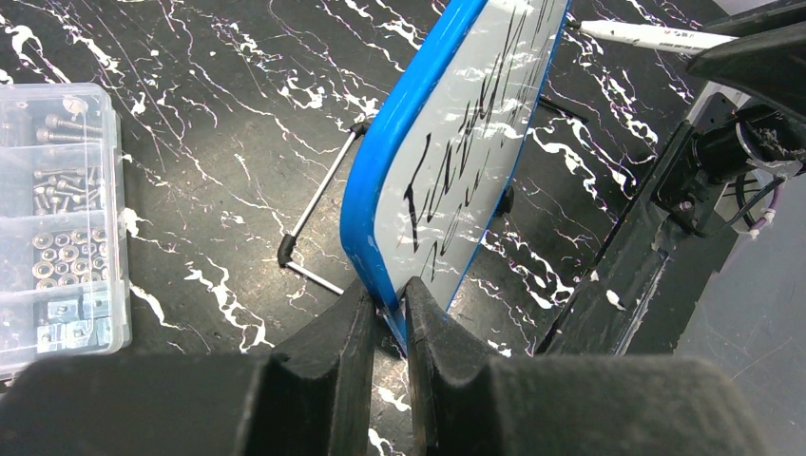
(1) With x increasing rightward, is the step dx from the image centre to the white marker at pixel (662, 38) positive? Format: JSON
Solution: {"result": "yes"}
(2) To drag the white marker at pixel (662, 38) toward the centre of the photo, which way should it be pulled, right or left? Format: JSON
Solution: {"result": "left"}
